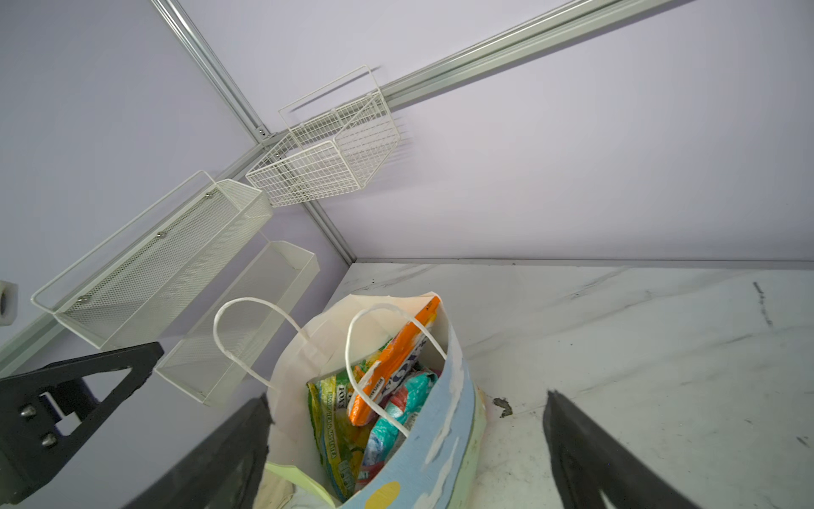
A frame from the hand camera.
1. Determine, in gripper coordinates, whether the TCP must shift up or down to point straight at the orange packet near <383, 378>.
Down.
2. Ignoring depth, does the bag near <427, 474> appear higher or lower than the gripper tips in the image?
Lower.
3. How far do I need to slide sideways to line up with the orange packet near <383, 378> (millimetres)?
Left: 19 mm.
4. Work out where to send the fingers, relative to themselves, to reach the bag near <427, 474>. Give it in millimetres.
Right: 21 mm, then down: 188 mm, then forward: 78 mm.
